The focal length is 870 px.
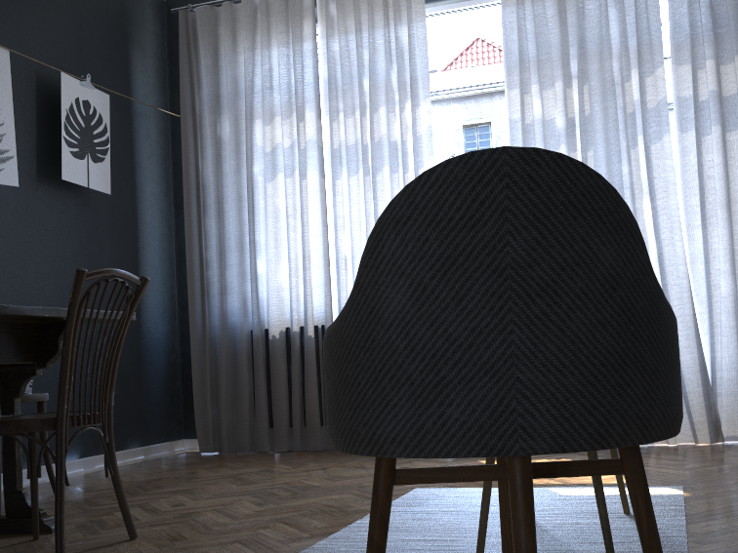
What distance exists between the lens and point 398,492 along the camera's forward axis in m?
3.31

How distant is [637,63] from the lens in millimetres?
4577

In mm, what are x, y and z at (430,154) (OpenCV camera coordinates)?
(356, -695, 4974)

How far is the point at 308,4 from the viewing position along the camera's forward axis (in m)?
5.32

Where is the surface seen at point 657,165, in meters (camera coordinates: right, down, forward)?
(1.50, -0.58, 4.48)

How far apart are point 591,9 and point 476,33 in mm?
816

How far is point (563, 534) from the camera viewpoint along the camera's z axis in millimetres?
2328

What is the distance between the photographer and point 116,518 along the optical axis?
3.08 m

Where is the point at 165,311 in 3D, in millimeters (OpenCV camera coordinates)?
(-1279, 224, 5509)

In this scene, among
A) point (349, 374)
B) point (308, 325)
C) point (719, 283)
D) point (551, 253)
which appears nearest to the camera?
point (551, 253)

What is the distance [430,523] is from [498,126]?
316cm

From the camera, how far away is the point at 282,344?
5.19 m

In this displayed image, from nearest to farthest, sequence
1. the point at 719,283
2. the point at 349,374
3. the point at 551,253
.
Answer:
1. the point at 551,253
2. the point at 349,374
3. the point at 719,283

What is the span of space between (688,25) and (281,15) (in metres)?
2.36

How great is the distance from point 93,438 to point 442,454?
3.84 meters

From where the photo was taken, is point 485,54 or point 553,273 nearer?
point 553,273

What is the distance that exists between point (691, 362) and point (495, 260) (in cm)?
341

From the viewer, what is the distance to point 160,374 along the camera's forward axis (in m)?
5.39

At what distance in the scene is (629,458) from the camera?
1.46 m

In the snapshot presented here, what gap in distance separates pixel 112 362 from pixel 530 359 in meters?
1.71

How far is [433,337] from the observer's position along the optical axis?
1.31 metres

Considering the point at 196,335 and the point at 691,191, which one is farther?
the point at 196,335

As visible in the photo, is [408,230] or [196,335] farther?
[196,335]
